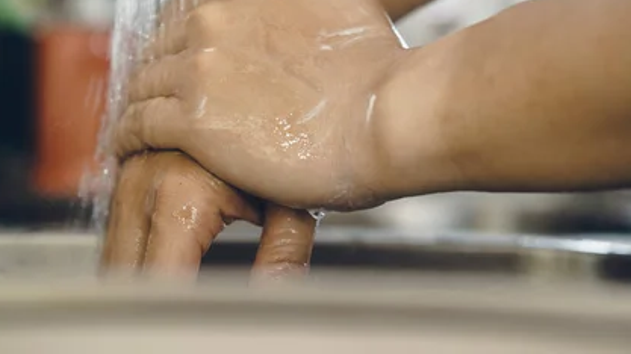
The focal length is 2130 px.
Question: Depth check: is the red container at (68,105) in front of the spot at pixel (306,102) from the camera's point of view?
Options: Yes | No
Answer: No

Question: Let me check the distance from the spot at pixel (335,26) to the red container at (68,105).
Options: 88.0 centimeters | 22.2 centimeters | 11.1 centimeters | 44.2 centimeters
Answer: 88.0 centimeters

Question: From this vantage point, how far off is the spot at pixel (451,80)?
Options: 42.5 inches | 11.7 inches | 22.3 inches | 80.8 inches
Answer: 22.3 inches

